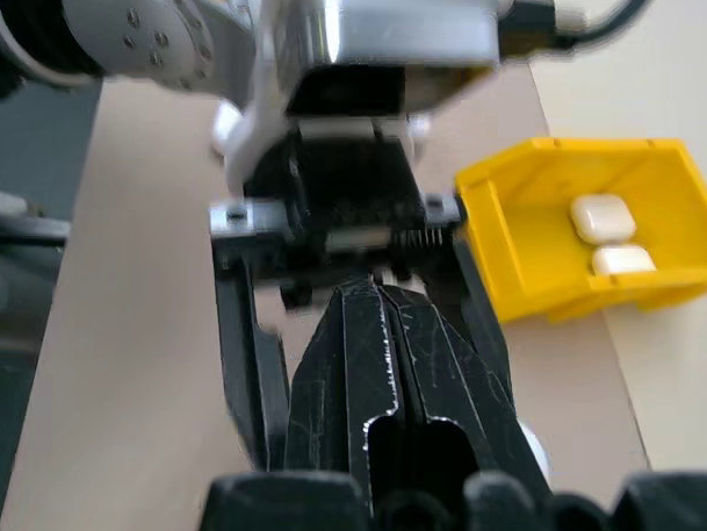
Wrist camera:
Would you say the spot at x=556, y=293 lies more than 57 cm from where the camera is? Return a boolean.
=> False
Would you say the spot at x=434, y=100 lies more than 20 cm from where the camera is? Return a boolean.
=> False
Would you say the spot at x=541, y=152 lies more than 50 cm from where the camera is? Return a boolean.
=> False
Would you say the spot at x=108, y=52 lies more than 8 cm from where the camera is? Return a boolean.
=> True
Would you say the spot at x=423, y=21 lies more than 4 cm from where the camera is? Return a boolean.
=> True
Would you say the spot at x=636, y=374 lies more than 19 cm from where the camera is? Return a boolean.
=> True
